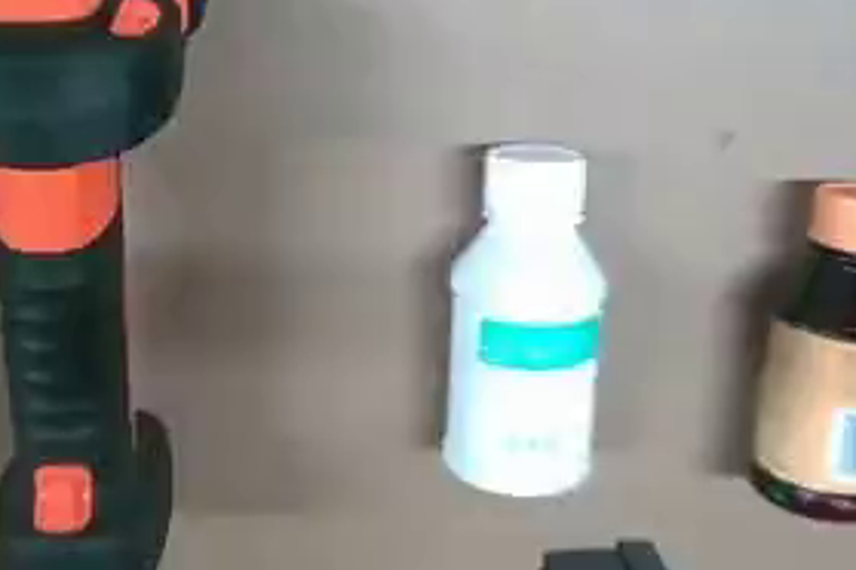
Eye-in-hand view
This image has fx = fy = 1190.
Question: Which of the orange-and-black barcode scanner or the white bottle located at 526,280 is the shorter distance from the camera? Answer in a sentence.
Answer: Weighing the orange-and-black barcode scanner against the white bottle located at 526,280 for camera distance, the nearer is the orange-and-black barcode scanner.

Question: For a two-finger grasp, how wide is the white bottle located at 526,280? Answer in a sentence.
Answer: The true width of the white bottle located at 526,280 is 1.6in.

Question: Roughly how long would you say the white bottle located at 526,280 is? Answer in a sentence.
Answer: A ruler laid along the white bottle located at 526,280 would read about 4.0in.

